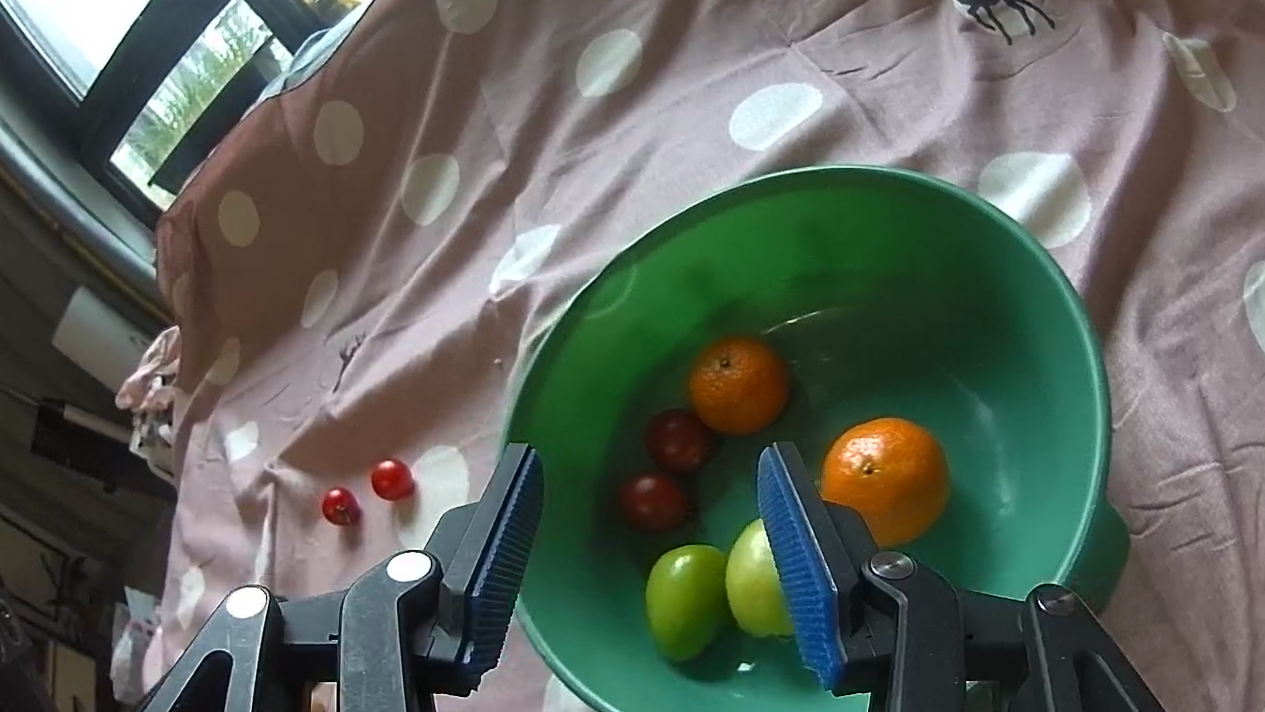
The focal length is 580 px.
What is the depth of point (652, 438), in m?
0.248
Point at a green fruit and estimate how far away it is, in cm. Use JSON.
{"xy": [687, 581], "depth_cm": 19.2}
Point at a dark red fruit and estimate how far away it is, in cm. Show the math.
Pixel: (677, 437)
Edges: (653, 416), (702, 465)
Size in pixels = √((702 − 653)² + (465 − 416)²) = 69 px
Physical size ≈ 3.0 cm
Distance = focal length × physical size / size in pixels = 580 × 3.0 / 69 = 25.2 cm
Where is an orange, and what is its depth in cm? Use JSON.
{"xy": [885, 467], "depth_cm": 17.0}
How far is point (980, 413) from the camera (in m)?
0.191
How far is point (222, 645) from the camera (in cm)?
5.1
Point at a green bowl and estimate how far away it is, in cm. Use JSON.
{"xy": [901, 297], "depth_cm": 22.9}
